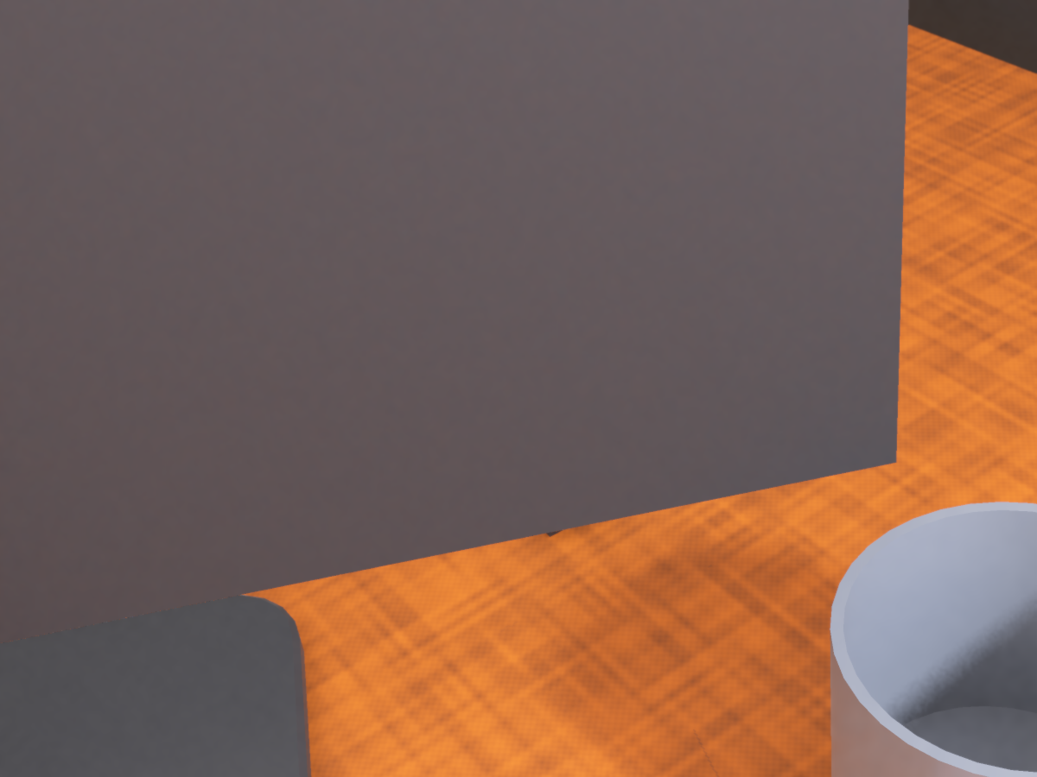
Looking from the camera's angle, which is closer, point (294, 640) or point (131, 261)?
point (131, 261)

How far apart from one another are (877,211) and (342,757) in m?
0.225

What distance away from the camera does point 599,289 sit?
0.343 m

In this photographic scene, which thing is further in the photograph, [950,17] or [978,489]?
[950,17]

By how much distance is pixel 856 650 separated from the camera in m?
0.392

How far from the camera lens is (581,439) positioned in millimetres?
368

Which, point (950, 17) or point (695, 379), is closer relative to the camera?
point (695, 379)

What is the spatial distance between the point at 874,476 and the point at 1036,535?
0.419 ft

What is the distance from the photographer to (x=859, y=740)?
35.4cm

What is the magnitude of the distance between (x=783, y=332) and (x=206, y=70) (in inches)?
5.62

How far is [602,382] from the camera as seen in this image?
0.358m

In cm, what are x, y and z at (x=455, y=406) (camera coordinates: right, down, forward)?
(-1.4, 0.4, 35.6)

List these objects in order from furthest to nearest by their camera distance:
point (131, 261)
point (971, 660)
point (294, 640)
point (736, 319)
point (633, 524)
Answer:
point (633, 524), point (294, 640), point (971, 660), point (736, 319), point (131, 261)

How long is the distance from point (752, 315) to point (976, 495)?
0.185 meters

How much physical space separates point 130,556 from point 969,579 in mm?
211

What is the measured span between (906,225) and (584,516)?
0.985 ft

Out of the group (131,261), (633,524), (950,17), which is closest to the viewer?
(131,261)

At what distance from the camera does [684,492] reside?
38.3 cm

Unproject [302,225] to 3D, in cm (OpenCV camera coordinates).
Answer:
(-4.5, -3.4, 32.2)

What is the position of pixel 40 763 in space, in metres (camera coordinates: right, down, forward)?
(-0.139, 0.109, 0.453)

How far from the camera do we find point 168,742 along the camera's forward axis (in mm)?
453

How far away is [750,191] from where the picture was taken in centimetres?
33.3

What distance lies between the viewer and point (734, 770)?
0.431 metres
